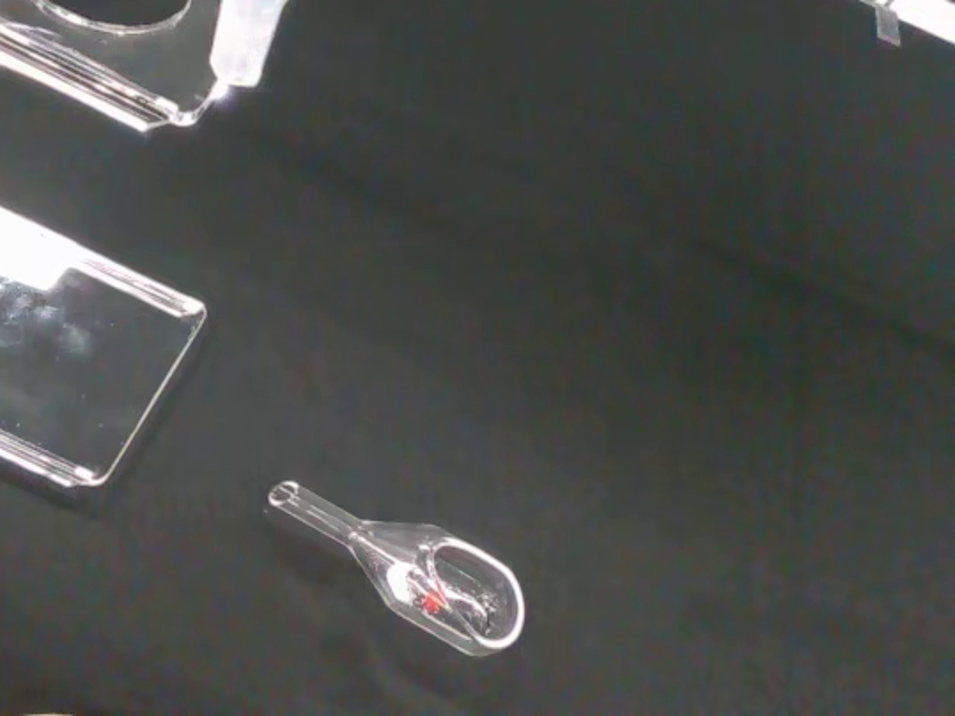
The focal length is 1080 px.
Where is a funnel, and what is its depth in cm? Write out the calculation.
Location: (433, 578)
Opposite edges: (274, 489), (521, 628)
Span in pixels = √((521 - 274)² + (628 - 489)²) = 283 px
Actual span ≈ 10.8 cm
Distance = focal length · actual span / span in pixels = 1080 · 10.8 / 283 = 41.2 cm
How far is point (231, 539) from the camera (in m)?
0.407
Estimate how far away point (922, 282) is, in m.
0.633
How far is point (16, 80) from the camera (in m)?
0.512
